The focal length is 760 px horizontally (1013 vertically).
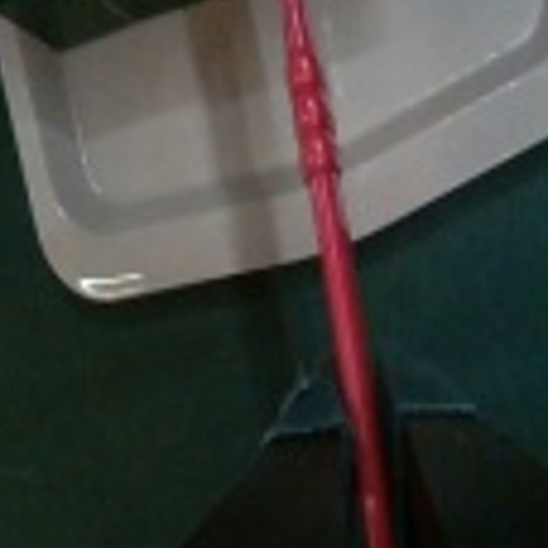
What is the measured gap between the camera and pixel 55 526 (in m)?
0.220

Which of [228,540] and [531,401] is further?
[531,401]

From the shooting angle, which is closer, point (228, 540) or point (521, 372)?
point (228, 540)

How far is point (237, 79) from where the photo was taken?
0.216 metres

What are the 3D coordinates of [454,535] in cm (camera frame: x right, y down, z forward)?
(2.1, 2.3, 8.5)

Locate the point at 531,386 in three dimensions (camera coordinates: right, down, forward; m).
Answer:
(0.071, 0.023, 0.201)

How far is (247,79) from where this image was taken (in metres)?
0.215

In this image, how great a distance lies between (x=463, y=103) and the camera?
202 mm

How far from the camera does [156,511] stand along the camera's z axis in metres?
0.215

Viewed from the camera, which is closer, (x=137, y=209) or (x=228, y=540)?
(x=228, y=540)

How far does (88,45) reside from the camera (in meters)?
0.222

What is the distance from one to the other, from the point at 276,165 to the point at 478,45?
6.1cm

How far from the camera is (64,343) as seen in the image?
0.728 feet

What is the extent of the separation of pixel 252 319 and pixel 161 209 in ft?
0.111

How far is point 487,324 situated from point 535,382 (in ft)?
0.058

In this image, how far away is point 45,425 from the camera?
22.2cm

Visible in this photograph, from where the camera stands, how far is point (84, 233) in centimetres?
21.0

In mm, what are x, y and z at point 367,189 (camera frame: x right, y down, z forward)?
(25, -17, 202)

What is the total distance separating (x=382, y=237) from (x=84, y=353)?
88 millimetres

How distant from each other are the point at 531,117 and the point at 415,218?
0.120 feet

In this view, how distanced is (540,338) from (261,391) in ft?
0.256
